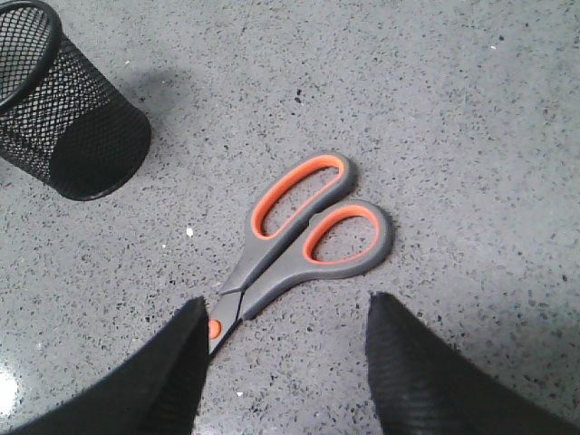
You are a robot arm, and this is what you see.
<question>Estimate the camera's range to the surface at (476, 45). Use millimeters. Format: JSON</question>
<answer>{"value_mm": 276}</answer>
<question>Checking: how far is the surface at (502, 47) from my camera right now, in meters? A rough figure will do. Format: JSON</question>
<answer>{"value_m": 0.27}</answer>
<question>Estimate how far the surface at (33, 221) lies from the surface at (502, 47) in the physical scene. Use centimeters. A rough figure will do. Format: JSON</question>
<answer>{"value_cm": 33}</answer>
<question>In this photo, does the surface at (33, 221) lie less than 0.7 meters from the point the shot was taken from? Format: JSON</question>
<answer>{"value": true}</answer>
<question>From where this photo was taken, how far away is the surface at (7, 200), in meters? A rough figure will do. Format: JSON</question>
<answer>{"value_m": 0.33}</answer>
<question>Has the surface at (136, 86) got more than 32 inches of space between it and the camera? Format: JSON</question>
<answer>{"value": false}</answer>
